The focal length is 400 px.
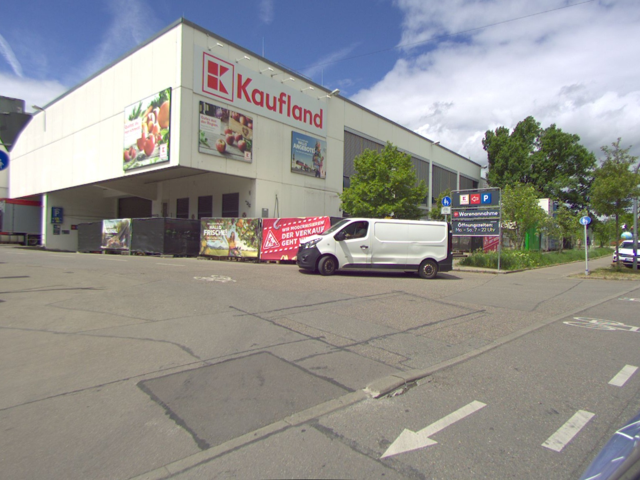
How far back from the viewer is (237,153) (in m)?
21.7

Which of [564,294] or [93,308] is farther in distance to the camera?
[564,294]

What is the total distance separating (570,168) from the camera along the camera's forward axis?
51861mm

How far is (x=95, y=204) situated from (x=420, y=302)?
34.9 m

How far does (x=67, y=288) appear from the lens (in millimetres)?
8272

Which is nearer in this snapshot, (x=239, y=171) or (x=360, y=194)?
(x=239, y=171)

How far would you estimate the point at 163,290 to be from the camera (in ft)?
28.0

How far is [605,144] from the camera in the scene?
18471mm

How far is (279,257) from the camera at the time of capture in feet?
57.9

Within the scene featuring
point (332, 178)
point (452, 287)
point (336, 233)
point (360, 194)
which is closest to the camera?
point (452, 287)

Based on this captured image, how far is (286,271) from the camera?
13.2m

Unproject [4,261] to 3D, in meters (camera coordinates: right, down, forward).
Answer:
(-10.74, 0.69, 13.24)

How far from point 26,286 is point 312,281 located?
21.7 feet

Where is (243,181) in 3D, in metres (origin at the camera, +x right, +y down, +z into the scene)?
(-4.65, -3.37, 23.73)

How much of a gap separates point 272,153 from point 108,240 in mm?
11093

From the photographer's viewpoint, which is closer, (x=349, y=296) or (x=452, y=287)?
(x=349, y=296)

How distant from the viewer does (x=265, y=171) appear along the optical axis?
77.1 feet

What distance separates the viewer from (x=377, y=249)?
1319 centimetres

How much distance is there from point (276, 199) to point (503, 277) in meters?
13.9

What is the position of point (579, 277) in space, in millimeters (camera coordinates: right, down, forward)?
(9692, 1363, 15152)

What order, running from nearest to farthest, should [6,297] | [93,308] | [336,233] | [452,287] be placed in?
[93,308] → [6,297] → [452,287] → [336,233]

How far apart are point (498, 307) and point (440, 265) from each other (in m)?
5.17

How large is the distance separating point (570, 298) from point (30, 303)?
11.9m
